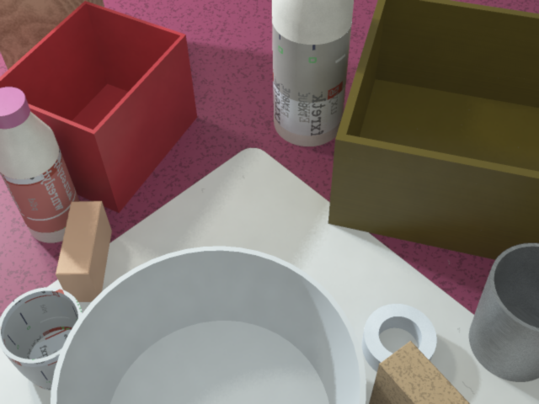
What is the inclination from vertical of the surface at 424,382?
90 deg
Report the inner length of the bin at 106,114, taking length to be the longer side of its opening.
127 millimetres
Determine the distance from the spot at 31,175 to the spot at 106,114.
174 millimetres
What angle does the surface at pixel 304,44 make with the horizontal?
89 deg
